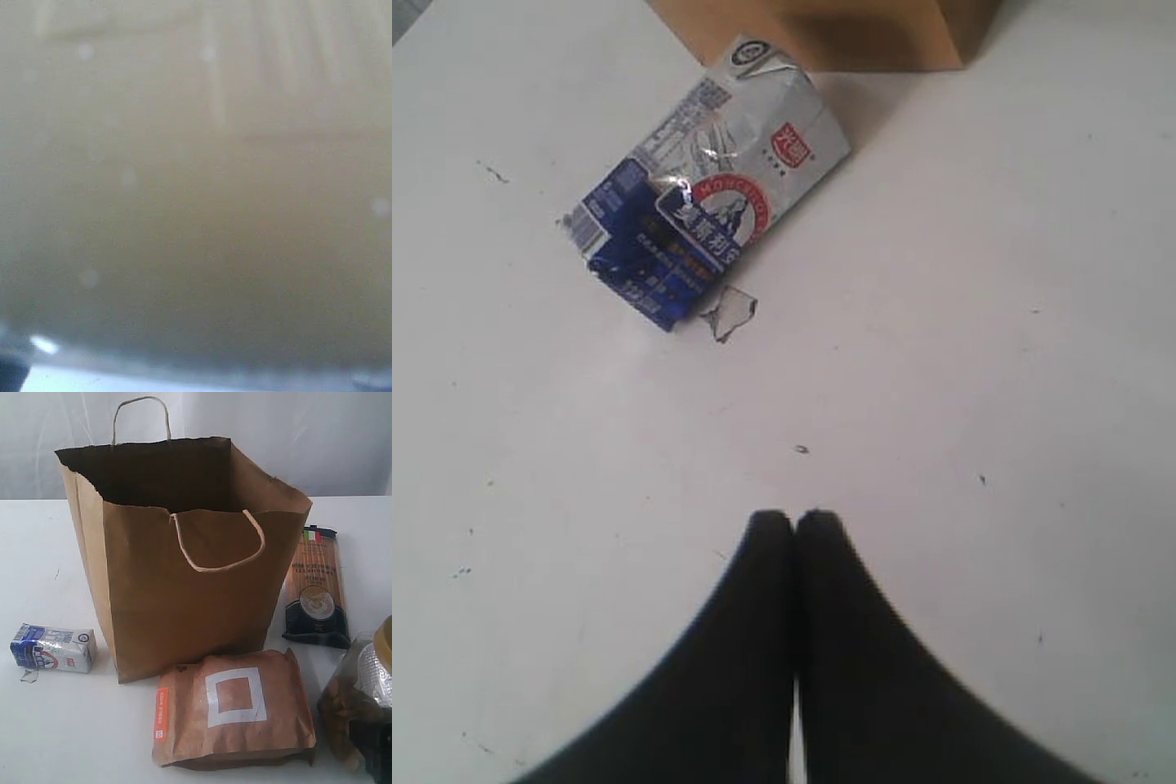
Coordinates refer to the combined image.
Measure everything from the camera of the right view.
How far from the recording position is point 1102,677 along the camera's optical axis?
189 millimetres

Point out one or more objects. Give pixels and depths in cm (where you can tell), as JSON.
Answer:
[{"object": "bag", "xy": [825, 25]}, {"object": "carton", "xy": [705, 204], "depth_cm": 27.9}, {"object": "small clip-like scrap", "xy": [732, 315], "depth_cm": 30.1}]

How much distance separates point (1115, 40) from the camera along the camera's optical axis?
0.266 metres

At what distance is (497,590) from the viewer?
11.90 inches

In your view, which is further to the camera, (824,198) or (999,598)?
(824,198)

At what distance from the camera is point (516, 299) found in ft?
1.245

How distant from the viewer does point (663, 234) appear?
0.919 feet

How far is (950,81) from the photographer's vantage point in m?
0.296

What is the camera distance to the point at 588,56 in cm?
45.0

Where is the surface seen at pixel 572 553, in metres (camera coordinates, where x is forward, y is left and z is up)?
(0.291, 0.075, -0.057)

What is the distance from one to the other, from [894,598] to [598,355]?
0.168 meters

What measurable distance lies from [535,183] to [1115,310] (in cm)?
30.7

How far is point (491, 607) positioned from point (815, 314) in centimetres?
16.0

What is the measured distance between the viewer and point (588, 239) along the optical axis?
28.0 cm

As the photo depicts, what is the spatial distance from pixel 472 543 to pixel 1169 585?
0.815 feet

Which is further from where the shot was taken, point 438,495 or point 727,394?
point 438,495

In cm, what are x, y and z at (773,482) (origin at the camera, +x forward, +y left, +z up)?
(25.9, 0.3, -2.9)

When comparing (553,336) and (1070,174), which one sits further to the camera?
(553,336)
